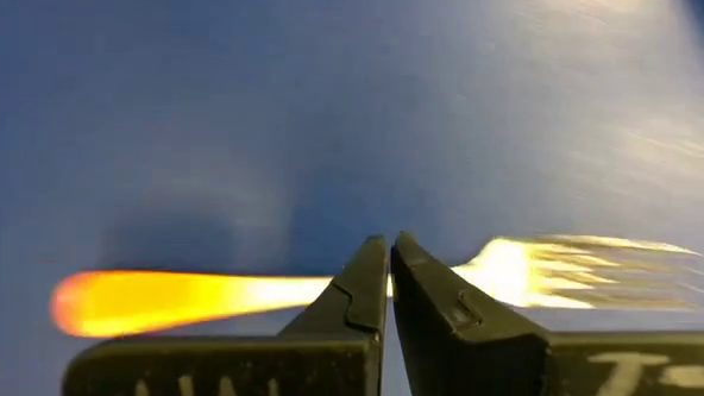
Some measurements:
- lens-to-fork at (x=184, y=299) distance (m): 0.137
